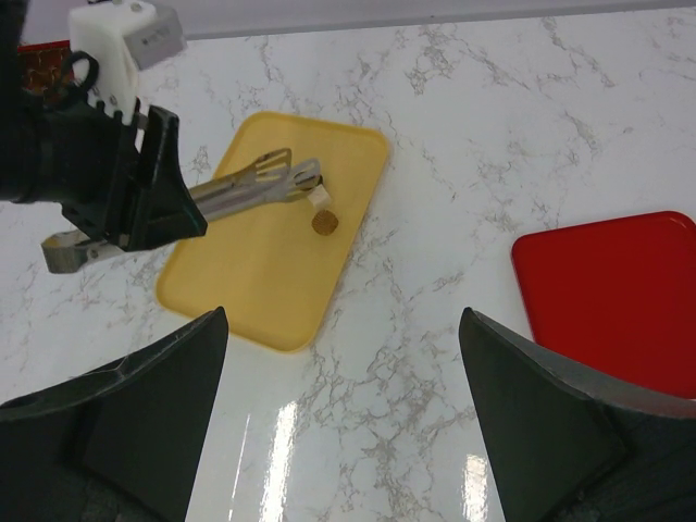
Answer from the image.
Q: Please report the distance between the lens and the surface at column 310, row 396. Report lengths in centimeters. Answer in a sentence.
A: I'd estimate 44.9 cm.
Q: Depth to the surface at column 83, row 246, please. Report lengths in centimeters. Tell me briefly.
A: About 30.0 cm from the camera.
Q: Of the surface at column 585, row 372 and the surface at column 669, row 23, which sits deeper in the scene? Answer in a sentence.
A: The surface at column 669, row 23 lies farther out.
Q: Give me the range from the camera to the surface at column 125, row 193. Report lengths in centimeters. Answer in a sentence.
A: The depth is 28.0 cm.
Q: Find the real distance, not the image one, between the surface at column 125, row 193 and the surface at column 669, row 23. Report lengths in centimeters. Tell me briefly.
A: Around 68.5 cm, point to point.
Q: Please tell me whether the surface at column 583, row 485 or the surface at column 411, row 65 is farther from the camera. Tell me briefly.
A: Looks like the surface at column 411, row 65.
